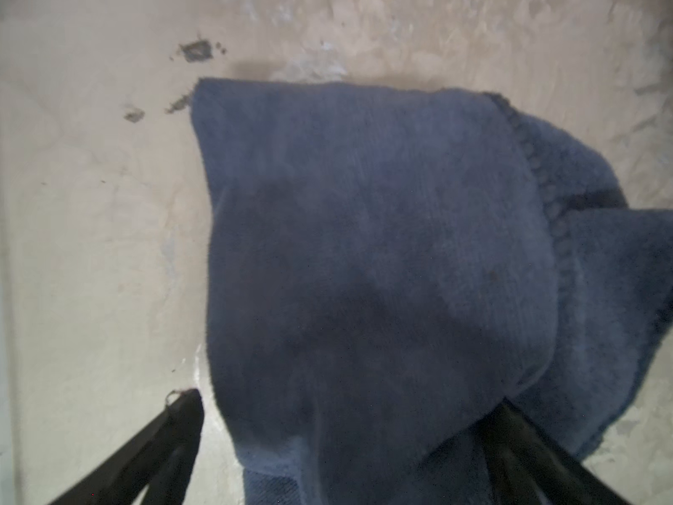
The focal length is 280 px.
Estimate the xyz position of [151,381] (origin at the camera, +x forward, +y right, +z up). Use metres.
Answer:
(0.145, -0.092, -0.060)

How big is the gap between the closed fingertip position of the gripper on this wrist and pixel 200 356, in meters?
0.084

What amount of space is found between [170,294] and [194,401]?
0.207 ft

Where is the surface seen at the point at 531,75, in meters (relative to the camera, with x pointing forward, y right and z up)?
(0.130, 0.091, 0.077)

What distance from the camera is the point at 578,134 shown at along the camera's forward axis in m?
0.131

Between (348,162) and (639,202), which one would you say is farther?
(639,202)

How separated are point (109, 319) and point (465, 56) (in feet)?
0.681

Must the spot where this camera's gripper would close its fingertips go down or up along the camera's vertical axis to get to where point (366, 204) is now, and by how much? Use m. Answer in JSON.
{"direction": "up", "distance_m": 0.065}

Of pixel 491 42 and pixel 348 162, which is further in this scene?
pixel 491 42

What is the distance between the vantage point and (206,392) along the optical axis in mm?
143

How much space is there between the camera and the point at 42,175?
0.138 m

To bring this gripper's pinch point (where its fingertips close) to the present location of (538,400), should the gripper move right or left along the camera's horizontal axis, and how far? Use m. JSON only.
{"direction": "right", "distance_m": 0.062}

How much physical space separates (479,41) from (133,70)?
15.8cm

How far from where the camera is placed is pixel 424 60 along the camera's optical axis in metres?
0.131

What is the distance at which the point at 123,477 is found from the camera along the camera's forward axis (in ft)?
0.214

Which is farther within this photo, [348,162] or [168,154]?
[168,154]

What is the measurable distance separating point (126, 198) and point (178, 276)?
4.1 cm

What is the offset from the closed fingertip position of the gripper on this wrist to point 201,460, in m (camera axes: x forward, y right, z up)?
(0.050, -0.071, -0.048)

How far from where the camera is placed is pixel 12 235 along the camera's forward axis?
0.142 metres

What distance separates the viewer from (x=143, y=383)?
0.476 feet

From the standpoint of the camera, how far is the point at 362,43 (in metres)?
0.131

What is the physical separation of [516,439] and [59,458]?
0.214m

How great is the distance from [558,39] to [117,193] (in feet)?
0.709

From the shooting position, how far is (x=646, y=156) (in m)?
0.131

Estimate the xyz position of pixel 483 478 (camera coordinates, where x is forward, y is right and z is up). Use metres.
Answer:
(0.087, 0.046, -0.065)
